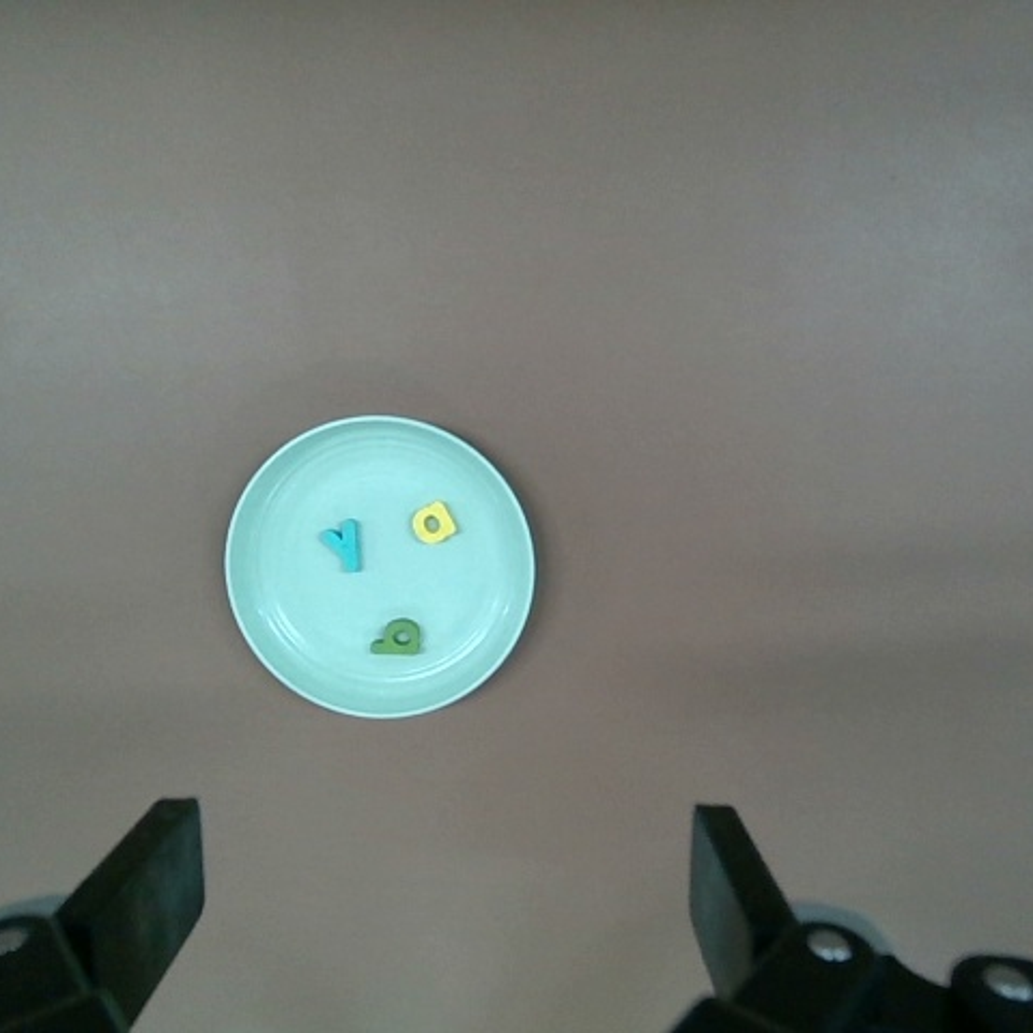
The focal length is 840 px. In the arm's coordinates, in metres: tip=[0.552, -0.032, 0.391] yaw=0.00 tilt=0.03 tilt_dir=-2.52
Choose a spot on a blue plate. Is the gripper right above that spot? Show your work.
Blue plate: at (328, 590)
Going straight down, the gripper lands at: (501, 533)
Gap right in the image ≈ -0.117 m
Gap up in the image ≈ -0.039 m
Image right, in the arm's axes = (cos(yaw), sin(yaw)) = (cos(0.00), sin(0.00)) = (1.000, 0.000)
Image up, in the arm's axes = (-sin(yaw), cos(yaw)) = (0.000, 1.000)
Move = gap right × image right + gap up × image up = -0.117 × (1.000, 0.000) + (-0.039) × (0.000, 1.000) = (-0.117, -0.039) m
Goal = tip + move = (0.552, -0.032) + (-0.117, -0.039) = (0.435, -0.071) m
Length of the move = √((-0.117)² + (-0.039)²) = 0.123 m
Lined up (within 0.02 m)? 0.123 ≥ 0.02, so no
